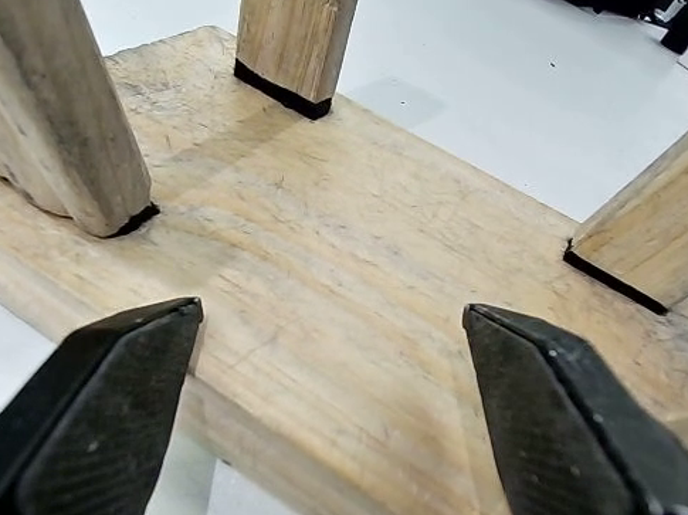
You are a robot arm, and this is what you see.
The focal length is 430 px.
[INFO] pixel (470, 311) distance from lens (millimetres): 99
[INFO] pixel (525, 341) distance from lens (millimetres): 75
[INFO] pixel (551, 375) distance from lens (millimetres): 65
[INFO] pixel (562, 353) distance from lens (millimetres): 67
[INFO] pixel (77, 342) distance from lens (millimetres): 70
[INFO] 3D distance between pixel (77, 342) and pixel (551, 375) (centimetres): 8
